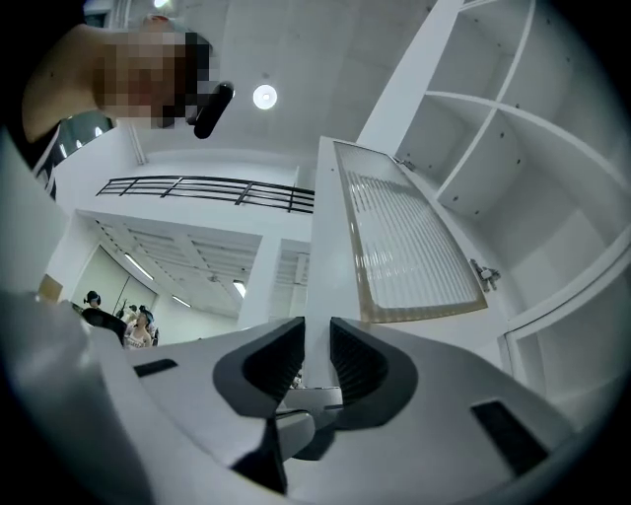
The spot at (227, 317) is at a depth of 4.5 m.
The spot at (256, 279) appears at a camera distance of 1.3 m.
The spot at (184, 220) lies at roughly 1.6 m from the camera.
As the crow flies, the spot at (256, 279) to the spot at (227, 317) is 4.6 m.
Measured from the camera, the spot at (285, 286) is 2.9 m away.
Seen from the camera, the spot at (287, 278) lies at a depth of 2.6 m.
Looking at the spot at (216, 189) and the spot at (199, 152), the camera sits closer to the spot at (216, 189).
